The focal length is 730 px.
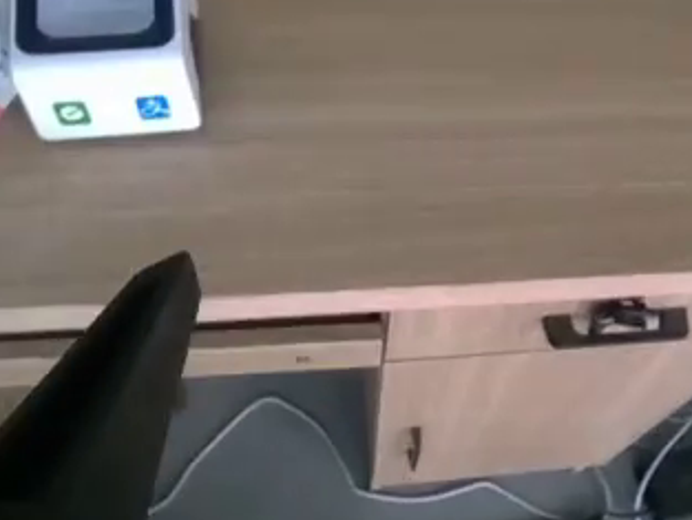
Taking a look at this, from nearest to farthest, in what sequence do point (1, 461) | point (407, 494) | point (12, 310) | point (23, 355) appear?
point (1, 461) → point (12, 310) → point (23, 355) → point (407, 494)

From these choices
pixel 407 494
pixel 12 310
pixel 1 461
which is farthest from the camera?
pixel 407 494

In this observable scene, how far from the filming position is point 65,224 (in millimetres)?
435

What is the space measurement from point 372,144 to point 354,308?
0.109 m

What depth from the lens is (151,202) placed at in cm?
44.3

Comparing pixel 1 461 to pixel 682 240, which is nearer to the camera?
pixel 1 461

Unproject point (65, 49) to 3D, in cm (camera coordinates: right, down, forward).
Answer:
(-15.3, -11.6, 42.4)

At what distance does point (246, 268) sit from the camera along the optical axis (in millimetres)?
421

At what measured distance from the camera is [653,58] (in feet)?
1.665

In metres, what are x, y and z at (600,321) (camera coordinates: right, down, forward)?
(0.177, 0.042, 0.487)

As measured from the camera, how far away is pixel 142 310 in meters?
0.107

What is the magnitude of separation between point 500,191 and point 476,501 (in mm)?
769

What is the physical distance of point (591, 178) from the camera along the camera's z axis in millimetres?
455

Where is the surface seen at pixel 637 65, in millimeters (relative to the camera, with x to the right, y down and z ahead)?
(208, -139, 505)

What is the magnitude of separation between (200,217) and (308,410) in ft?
2.462

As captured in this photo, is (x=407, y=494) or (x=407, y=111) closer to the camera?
(x=407, y=111)

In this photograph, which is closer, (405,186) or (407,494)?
(405,186)

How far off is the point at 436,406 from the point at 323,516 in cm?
50.4

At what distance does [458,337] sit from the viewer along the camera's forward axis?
20.07 inches

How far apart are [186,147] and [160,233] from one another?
63 mm

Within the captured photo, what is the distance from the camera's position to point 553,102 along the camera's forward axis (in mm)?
486

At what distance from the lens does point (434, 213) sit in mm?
440

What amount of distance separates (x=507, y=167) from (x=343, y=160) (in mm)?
104
